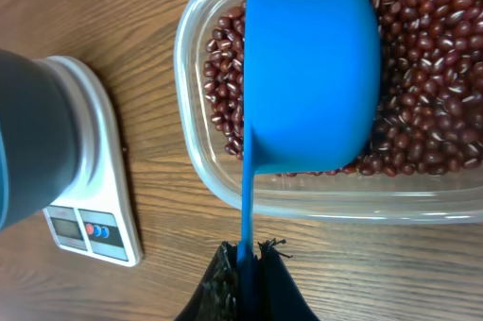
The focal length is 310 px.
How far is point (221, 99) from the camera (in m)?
0.160
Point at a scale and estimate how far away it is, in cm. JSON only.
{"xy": [90, 213], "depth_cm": 32.3}
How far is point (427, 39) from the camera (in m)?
0.129
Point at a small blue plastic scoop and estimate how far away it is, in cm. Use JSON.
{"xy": [312, 45], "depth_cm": 10.8}
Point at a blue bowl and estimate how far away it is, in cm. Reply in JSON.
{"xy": [16, 128], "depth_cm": 21.8}
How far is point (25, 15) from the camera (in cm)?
36.6
